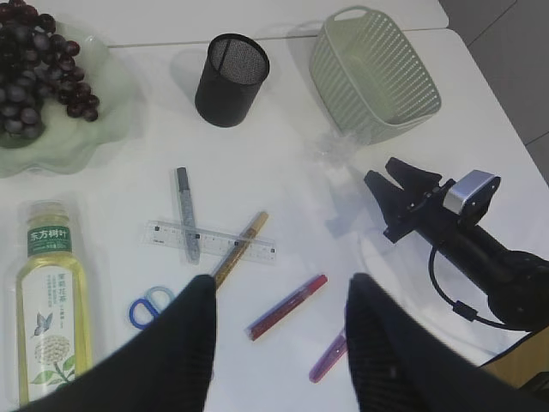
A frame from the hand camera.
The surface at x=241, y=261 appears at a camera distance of 54.7 cm.
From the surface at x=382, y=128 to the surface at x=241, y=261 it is 28.1 cm.
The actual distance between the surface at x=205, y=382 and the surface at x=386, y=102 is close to 70.7 cm.
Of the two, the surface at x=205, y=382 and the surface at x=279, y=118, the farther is the surface at x=279, y=118.
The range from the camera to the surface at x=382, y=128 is 61.9 cm.
